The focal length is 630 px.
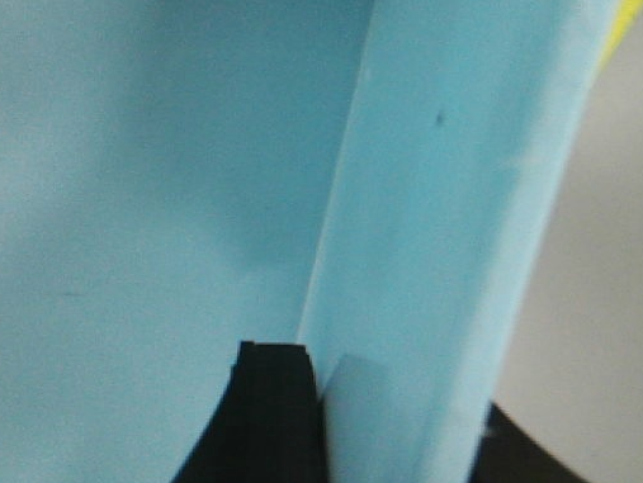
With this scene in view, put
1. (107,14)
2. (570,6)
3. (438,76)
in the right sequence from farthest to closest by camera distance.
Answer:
(107,14)
(438,76)
(570,6)

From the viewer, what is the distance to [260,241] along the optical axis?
179 millimetres

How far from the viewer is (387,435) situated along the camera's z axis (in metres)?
0.075

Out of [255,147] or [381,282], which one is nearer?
[381,282]

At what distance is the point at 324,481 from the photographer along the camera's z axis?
0.083m

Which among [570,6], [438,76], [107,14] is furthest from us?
[107,14]

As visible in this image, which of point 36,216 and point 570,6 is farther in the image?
point 36,216

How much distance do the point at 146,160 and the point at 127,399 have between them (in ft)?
0.232

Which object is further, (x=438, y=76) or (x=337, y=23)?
(x=337, y=23)

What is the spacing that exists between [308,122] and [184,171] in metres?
0.037

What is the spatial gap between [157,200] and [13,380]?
0.066 meters

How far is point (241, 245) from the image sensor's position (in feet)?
0.585

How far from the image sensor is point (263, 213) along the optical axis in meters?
0.177

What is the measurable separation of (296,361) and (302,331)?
2.69 inches

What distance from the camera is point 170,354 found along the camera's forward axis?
18.5 centimetres

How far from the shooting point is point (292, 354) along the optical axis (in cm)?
11.4

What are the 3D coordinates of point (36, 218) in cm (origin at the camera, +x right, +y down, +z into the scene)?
(-7.7, -0.6, 17.3)

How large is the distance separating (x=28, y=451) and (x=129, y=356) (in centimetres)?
4.1

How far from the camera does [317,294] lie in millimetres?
166

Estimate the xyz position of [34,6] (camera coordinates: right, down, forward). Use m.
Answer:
(-0.073, -0.060, 0.161)

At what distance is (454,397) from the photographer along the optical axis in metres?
0.066

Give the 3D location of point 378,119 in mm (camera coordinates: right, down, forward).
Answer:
(12, -26, 133)

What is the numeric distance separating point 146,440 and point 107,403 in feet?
0.053
